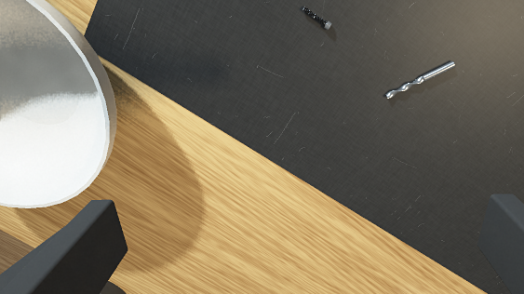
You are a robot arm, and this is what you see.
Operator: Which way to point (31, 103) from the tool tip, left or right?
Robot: left
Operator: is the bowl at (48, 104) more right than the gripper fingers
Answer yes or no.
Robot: no
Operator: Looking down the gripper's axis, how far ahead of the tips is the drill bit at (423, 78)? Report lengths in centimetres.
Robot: about 19.8 centimetres
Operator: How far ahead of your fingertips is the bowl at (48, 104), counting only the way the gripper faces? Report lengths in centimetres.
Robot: about 20.7 centimetres
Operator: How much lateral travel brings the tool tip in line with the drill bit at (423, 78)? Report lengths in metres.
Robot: right: 0.104 metres
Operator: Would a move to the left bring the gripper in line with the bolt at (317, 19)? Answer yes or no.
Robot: no
